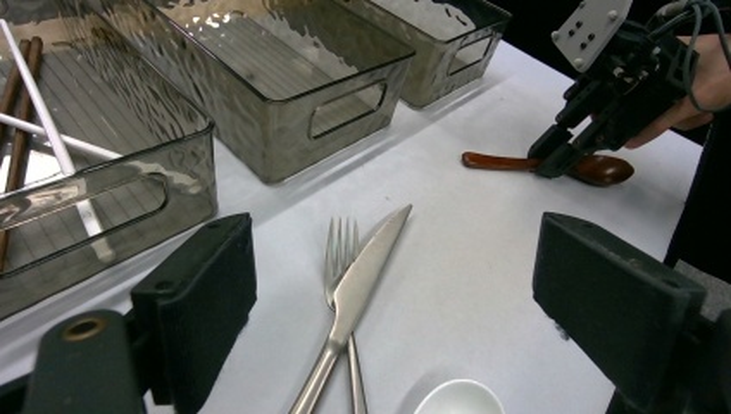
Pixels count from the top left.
**Question:** Tell me if pixel (238, 202) is nearer to the camera than 500 mm. Return a boolean.
**Answer:** True

**Question:** Estimate depth: pixel (407, 371). Give it in millimetres.
**Answer:** About 218 mm

**Question:** Camera distance of pixel (635, 307) (millimetres)?
**Answer:** About 68 mm

**Question:** Can you measure pixel (614, 390) to pixel (143, 359) (millimetres)?
**Answer:** About 278 mm

**Question:** Can you tell how far pixel (614, 390) is from the camera (millimetres)?
**Answer:** About 237 mm

**Question:** Tell me by how much pixel (362, 245) is farther from the camera than pixel (143, 359). Give it in millimetres.
**Answer:** About 207 mm

**Question:** Could you estimate how far pixel (102, 118) is from the camera (millimetres)?
**Answer:** About 292 mm

